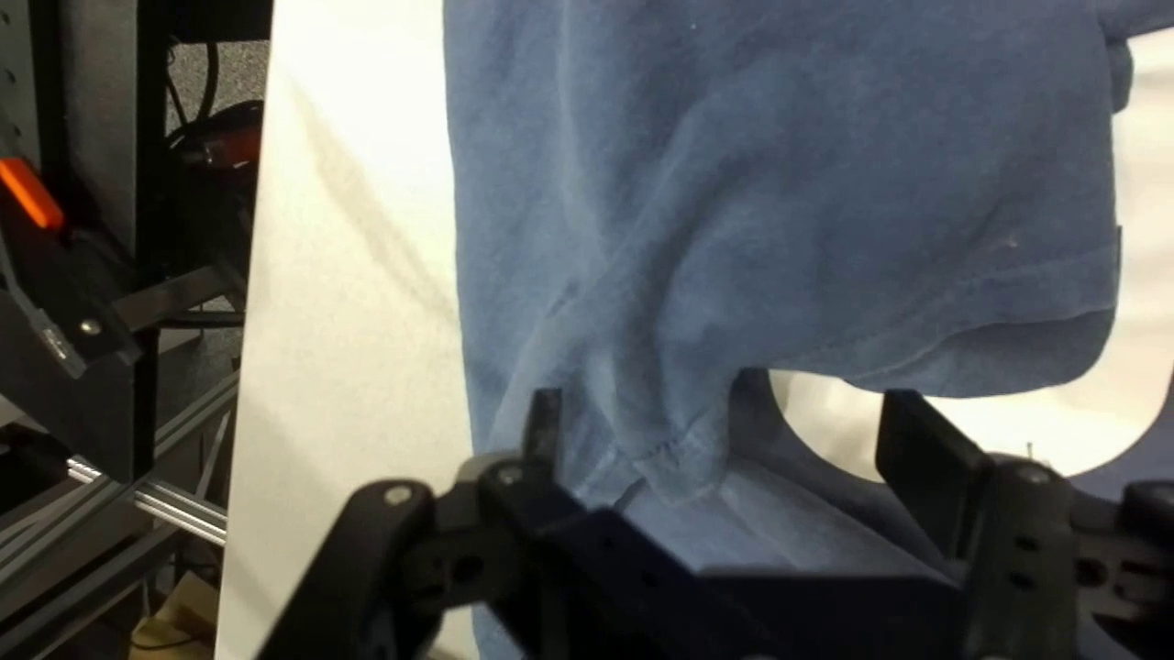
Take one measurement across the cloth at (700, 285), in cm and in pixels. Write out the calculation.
Real size ≈ 18.8 cm
Endpoints: (458, 285), (1116, 285)
Size in the image = 1116 - 458 = 658 px
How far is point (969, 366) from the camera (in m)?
0.18
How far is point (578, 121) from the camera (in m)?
0.18
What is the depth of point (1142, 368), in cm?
17.7
